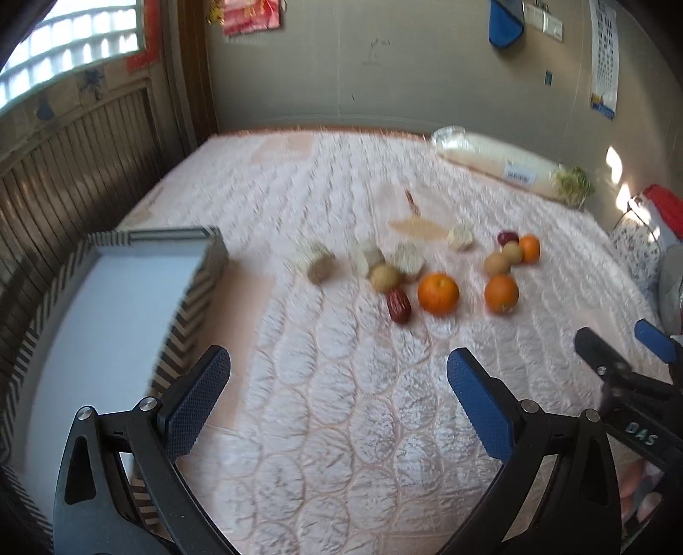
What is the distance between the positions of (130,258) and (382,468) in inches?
12.86

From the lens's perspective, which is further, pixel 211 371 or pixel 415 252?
pixel 415 252

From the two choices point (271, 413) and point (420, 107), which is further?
point (420, 107)

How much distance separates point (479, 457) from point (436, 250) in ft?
0.640

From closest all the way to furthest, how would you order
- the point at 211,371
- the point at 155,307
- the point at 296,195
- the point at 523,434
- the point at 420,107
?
1. the point at 523,434
2. the point at 211,371
3. the point at 155,307
4. the point at 296,195
5. the point at 420,107

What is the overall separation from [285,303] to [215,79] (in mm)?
758

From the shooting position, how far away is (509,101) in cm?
53.2

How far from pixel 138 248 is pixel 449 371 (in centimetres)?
31.9

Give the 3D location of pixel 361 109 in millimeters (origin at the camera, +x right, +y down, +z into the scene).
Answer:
(67, -477, 626)

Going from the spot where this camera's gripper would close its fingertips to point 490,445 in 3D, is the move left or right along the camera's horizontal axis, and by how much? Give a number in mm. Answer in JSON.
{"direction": "right", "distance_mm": 50}

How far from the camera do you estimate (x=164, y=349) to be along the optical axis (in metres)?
0.141

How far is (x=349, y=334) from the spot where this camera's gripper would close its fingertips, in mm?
61

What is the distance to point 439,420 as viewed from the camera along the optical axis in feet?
0.478

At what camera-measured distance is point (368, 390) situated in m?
0.163

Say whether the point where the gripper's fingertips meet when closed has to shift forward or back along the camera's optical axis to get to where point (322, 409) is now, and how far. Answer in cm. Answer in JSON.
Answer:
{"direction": "forward", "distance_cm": 2.3}

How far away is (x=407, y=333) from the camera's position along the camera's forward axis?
7.49 inches

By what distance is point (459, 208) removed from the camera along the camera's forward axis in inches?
12.30

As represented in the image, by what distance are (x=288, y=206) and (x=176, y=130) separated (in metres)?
0.531

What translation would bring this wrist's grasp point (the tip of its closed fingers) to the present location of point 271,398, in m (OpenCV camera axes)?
(-0.043, 0.044, 0.026)

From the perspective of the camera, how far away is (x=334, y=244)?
0.257 metres

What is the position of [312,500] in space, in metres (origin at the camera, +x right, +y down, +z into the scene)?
(-0.015, 0.129, 0.112)

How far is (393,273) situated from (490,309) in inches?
3.79

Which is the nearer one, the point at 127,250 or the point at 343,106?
the point at 127,250

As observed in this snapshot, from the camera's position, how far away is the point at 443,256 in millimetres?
249

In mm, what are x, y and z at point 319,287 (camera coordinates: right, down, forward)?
(-15, 7, 220)

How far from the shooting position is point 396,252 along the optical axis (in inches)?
8.88

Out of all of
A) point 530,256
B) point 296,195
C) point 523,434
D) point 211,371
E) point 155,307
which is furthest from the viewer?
point 296,195
